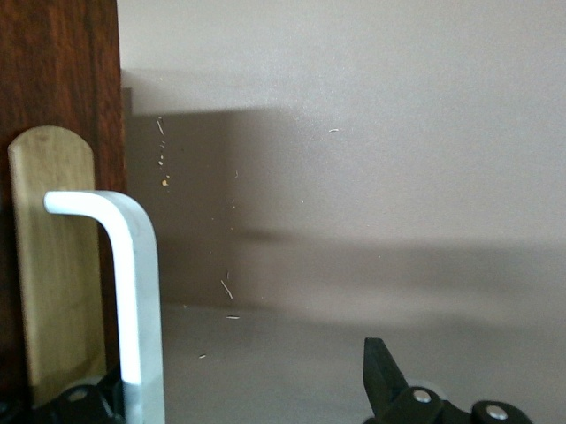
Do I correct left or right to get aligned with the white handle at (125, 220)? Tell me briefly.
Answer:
Horizontally, the white handle at (125, 220) is offset from the gripper to the left.
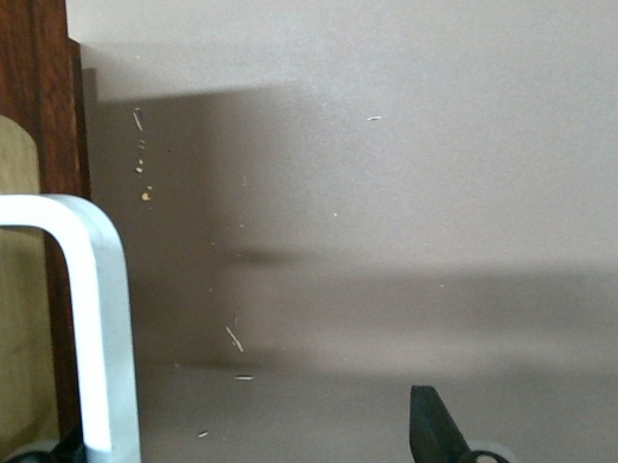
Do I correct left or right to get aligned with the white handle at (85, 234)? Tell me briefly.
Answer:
Horizontally, the white handle at (85, 234) is offset from the gripper to the left.
